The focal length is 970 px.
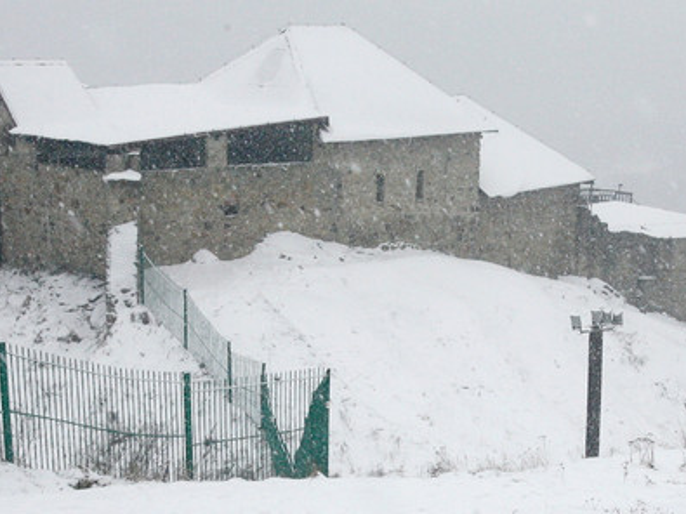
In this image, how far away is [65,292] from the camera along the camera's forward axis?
23.0 meters

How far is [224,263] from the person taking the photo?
2459 centimetres

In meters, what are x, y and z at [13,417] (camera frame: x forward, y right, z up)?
(14.05, -4.40, -2.18)

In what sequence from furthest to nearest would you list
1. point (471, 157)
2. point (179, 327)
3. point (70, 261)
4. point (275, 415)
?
1. point (471, 157)
2. point (70, 261)
3. point (179, 327)
4. point (275, 415)

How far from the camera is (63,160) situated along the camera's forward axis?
932 inches

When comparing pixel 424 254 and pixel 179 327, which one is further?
pixel 424 254

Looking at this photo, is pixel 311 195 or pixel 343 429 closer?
pixel 343 429

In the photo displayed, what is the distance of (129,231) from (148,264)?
840 mm

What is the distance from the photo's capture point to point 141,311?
802 inches

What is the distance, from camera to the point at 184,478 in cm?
1264

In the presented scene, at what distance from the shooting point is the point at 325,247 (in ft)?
85.1

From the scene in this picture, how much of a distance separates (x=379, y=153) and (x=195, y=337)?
31.9ft

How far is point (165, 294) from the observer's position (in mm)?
21147

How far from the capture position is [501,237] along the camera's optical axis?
28.9 m

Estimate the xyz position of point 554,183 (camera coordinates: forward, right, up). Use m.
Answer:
(29.24, 6.49, 2.28)

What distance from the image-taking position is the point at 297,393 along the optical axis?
15.0 m

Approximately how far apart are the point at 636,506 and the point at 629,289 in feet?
67.7

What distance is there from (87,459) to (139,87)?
16.3 meters

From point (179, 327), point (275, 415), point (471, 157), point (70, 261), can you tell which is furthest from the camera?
point (471, 157)

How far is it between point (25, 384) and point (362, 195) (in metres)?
12.5

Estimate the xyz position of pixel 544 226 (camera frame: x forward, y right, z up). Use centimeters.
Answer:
(2953, 622, 95)

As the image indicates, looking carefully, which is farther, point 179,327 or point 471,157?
point 471,157

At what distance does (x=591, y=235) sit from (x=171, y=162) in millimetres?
13374
